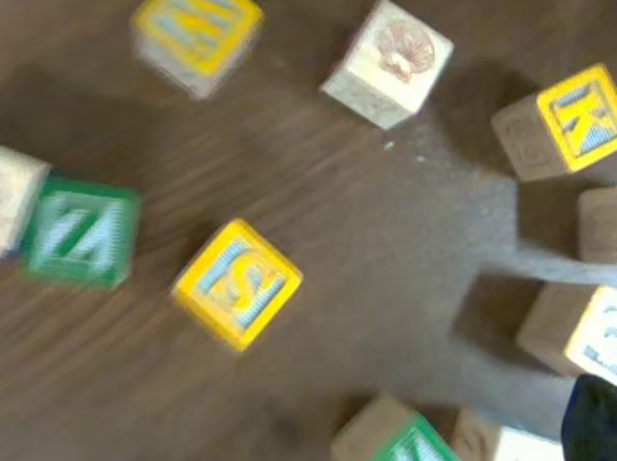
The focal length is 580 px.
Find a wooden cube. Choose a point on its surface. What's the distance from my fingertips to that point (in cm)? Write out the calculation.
Where the fingertips would meet: pixel (237, 422), depth ≈ 9.5 cm
Wooden cube: pixel (380, 83), depth ≈ 20.7 cm
Forward = object depth − fingertip depth = 20.7 − 9.5 = 11.2 cm
Right of the fingertips ≈ 5.0 cm
Down from the fingertips ≈ -8.2 cm
Straight-line distance = √(forward² + right² + down²) = √(11.2² + 5.0² + (-8.2)²) = 14.8 cm
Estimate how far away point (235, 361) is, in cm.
22.4
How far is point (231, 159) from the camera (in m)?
0.23
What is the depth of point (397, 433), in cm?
20.0
